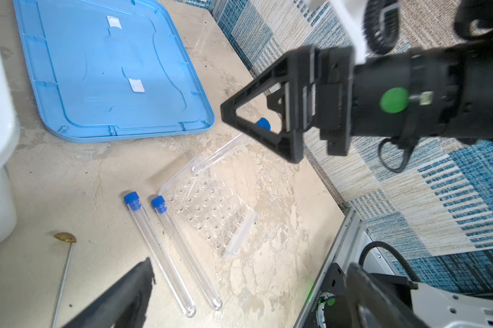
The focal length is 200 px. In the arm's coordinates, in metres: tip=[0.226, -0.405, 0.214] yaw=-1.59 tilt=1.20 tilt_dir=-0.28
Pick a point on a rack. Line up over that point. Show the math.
Rack: pixel (210, 214)
Spot straight below the gripper: (150, 305)
Gap right in the image ≈ 0.057 m
Gap up in the image ≈ 0.113 m
Image right, in the arm's axes = (cos(yaw), sin(yaw)) = (cos(-1.59), sin(-1.59)) = (-0.019, -1.000)
Image up, in the arm's axes = (-sin(yaw), cos(yaw)) = (1.000, -0.019)
Move = gap right * image right + gap up * image up = 0.057 * (-0.019, -1.000) + 0.113 * (1.000, -0.019) = (0.112, -0.059) m
Goal = tip + move = (0.226, -0.405) + (0.112, -0.059) = (0.338, -0.464) m
Distance to move = sqrt(0.112^2 + (-0.059)^2) = 0.127 m
Lined up before the move (within 0.02 m)? 0.127 >= 0.02, so no
